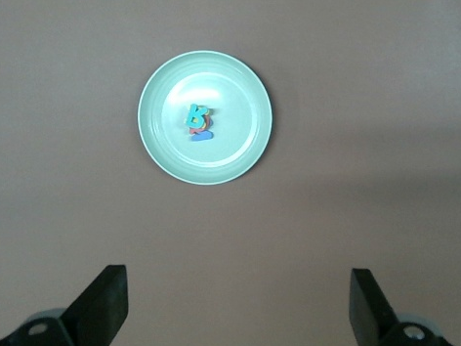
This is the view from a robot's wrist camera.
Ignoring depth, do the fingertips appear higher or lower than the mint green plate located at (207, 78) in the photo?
lower
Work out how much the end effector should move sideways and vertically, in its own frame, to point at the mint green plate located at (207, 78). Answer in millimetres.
left by 76, then up by 125
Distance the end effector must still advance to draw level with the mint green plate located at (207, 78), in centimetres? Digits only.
42.5
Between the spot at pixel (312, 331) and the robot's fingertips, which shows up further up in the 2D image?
the robot's fingertips
